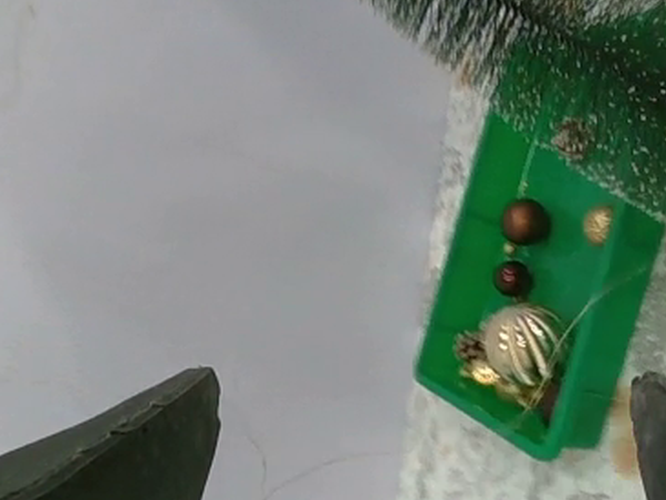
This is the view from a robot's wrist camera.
Q1. Is the gold-and-white ball at pixel (522,343) more in the foreground than the spot at pixel (630,114)?
A1. No.

Q2. For this image, is the green tray at pixel (617,333) less than 100 cm away from the camera?
A2. Yes.

Q3. Report the depth value at the spot at pixel (407,280).
A3. Approx. 90.0 cm.

Q4. Estimate how far from the lens the spot at pixel (484,314) is.
A4. Approx. 75.9 cm.

Q5. quick q: the spot at pixel (497,22) under 20 cm from the cam?
A5. No.

